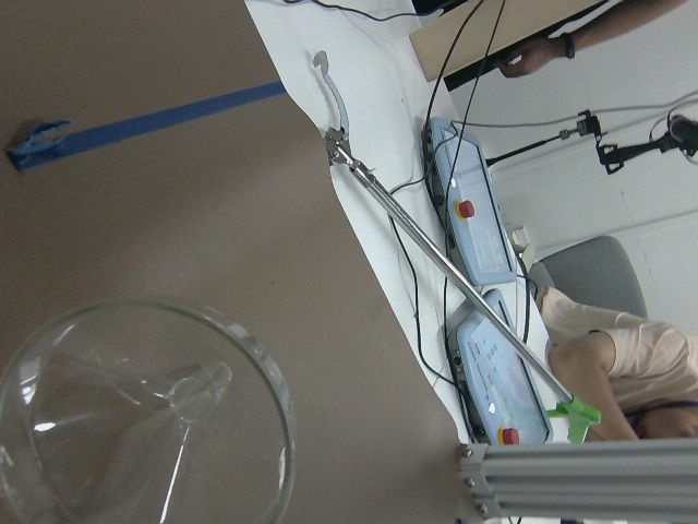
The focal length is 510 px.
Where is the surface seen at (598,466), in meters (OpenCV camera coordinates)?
(0.191, 0.155, 0.389)

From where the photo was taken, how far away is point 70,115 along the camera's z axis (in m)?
0.25

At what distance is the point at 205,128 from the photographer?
0.32 metres

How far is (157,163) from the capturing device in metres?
0.28

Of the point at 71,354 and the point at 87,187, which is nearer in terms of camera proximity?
the point at 71,354

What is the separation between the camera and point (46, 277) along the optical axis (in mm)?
223

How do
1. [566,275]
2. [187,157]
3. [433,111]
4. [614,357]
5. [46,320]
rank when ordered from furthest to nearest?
[566,275], [614,357], [433,111], [187,157], [46,320]

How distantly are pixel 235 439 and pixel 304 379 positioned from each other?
0.230 feet

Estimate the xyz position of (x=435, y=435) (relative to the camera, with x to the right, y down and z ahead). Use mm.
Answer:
(76, 150, 448)

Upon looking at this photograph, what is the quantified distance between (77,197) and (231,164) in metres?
0.11

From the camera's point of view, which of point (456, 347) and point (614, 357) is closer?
point (456, 347)

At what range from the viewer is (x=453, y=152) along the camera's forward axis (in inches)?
33.98

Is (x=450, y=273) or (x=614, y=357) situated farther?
(x=614, y=357)

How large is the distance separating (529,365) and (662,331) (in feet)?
1.81

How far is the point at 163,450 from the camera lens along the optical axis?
0.805 ft

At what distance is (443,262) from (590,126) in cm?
58.3

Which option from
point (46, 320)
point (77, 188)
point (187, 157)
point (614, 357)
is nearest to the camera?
point (46, 320)

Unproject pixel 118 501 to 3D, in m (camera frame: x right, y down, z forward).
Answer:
(-0.102, 0.105, 0.224)

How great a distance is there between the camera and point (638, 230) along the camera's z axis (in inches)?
87.13

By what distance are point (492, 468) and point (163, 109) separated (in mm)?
385

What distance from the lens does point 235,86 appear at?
13.82 inches

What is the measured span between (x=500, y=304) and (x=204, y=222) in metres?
0.68

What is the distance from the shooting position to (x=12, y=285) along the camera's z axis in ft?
0.69
